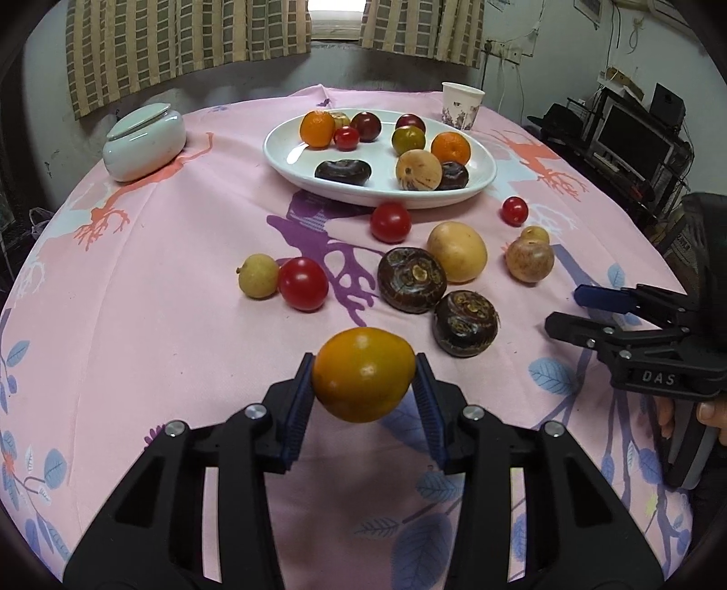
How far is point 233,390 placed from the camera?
0.434 feet

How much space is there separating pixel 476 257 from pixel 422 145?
0.582 feet

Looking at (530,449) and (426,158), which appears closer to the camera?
(530,449)

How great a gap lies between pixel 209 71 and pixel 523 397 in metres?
1.135

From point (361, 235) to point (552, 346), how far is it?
0.546 feet

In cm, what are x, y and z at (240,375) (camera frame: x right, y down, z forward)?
(-6.8, 4.8, 13.8)

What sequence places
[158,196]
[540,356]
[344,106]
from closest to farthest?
1. [540,356]
2. [158,196]
3. [344,106]

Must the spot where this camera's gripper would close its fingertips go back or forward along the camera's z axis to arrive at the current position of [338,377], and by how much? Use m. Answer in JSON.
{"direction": "back", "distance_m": 0.034}

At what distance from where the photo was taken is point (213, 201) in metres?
0.223

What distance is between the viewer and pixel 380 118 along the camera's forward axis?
352 mm

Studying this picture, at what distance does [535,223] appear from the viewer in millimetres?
252

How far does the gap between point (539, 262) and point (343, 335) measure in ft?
0.523

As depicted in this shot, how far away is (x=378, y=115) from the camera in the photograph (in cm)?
35.4

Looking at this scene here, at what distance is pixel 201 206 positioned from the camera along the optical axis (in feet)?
0.723

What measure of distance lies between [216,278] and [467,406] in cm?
17.2

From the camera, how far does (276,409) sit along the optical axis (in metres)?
0.082

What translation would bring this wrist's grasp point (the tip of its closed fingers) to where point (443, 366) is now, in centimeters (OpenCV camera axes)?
(4.6, 1.0, 2.0)

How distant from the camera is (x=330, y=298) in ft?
0.575

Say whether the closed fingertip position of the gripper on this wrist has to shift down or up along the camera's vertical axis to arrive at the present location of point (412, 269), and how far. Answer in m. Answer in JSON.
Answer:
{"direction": "up", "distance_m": 0.046}

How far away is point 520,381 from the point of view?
146 mm

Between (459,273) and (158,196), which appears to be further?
(158,196)

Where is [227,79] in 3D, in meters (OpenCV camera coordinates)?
(-0.471, -0.724, 0.679)

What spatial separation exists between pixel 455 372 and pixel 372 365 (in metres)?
0.075

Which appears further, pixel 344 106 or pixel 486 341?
pixel 344 106

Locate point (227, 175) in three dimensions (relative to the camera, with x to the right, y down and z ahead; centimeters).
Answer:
(-14.8, -12.3, 26.3)

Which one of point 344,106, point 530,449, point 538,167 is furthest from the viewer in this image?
point 344,106

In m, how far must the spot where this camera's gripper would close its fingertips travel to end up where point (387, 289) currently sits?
0.049
